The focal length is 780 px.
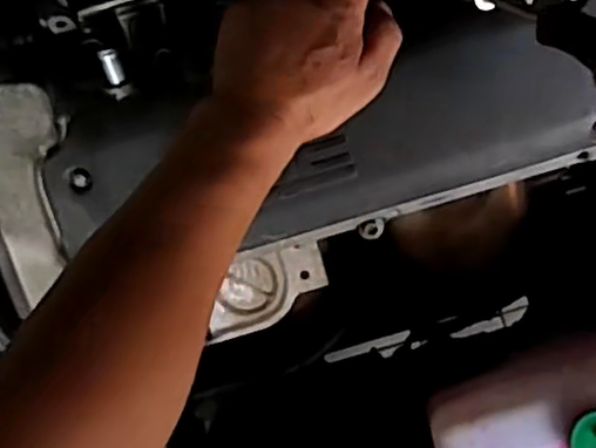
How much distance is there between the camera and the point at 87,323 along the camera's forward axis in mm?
319

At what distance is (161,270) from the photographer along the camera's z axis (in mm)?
351

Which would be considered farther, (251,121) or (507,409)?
(507,409)

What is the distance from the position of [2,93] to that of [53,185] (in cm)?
6.8

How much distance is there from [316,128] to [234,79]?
5.7cm

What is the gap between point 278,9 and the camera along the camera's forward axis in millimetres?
455

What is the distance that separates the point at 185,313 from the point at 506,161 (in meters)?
0.258

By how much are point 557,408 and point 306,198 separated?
22.0cm

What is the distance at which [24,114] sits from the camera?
505 mm

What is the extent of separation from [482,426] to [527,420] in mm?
30

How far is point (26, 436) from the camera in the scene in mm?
286

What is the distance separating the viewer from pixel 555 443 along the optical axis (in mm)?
529

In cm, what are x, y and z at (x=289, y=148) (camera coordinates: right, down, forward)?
(-0.5, -4.4, 44.3)

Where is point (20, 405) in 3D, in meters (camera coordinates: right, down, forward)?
(-0.099, 0.064, 0.293)

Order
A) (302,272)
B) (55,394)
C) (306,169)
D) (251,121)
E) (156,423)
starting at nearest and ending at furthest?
(55,394) → (156,423) → (251,121) → (306,169) → (302,272)

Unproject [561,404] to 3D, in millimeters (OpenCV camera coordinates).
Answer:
(177, 120, 532)

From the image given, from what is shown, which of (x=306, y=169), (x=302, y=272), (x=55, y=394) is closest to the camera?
(x=55, y=394)

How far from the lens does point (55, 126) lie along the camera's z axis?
0.510 metres

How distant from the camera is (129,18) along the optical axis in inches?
21.52

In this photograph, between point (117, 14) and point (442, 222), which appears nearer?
point (117, 14)

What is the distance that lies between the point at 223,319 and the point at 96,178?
181 mm

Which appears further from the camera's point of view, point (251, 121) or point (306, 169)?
point (306, 169)

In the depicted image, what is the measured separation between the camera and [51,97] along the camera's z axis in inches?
20.07
